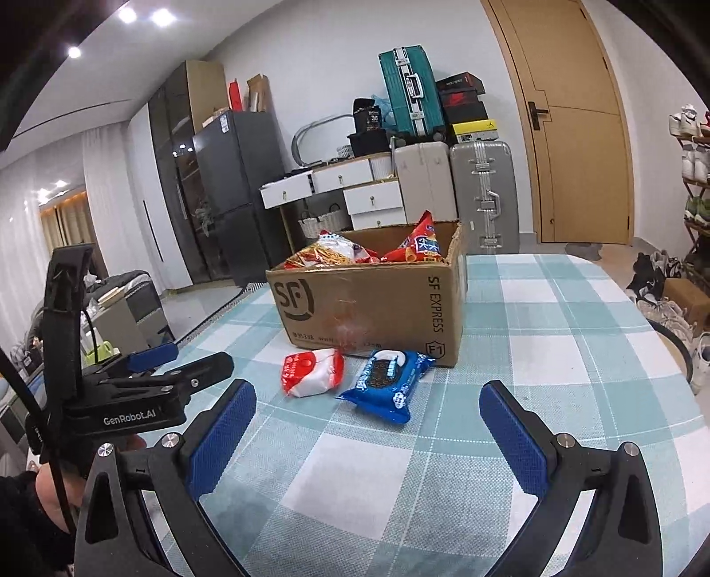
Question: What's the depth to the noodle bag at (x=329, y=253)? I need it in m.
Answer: 0.35 m

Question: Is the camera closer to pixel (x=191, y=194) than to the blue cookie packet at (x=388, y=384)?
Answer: no

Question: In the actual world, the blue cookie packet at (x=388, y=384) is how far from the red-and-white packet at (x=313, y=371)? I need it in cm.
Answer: 9 cm

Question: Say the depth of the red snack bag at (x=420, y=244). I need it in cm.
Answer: 30 cm

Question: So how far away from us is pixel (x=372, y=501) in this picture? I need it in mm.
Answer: 165 mm

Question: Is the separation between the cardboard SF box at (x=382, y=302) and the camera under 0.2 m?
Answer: no

